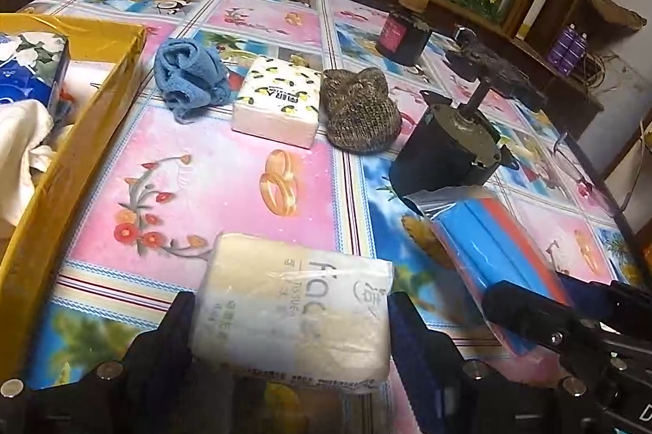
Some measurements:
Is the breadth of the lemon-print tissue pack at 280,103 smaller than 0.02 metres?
No.
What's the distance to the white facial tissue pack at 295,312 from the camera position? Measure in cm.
11.0 centimetres or so.
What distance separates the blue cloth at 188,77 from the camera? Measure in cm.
Close to 20.5 centimetres.
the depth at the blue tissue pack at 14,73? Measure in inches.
Roughly 5.1 inches.
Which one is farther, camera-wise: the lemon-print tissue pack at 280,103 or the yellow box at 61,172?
The lemon-print tissue pack is further.
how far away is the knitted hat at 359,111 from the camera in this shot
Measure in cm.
Close to 21.8 centimetres.
